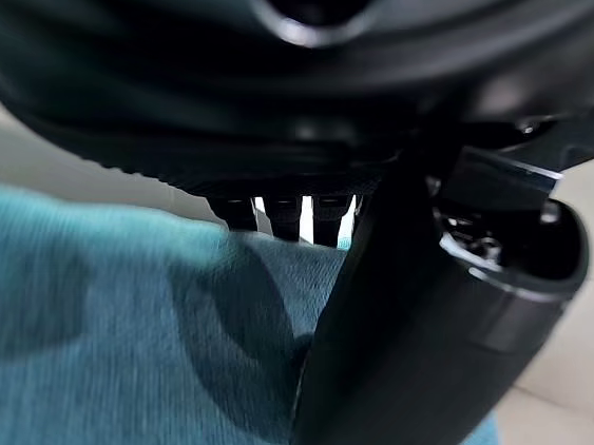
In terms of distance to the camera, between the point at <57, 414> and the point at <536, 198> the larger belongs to the point at <57, 414>.
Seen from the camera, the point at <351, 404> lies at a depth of 7.8 centimeters.
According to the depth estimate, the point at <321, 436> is 8.5 centimeters from the camera.
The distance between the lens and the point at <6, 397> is 9.4 centimeters.
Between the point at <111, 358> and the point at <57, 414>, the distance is 1.9 centimeters.
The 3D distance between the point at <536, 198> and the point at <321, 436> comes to 7.8 centimeters.
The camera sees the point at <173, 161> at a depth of 7.4 centimeters.
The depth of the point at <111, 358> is 10.2 centimeters.
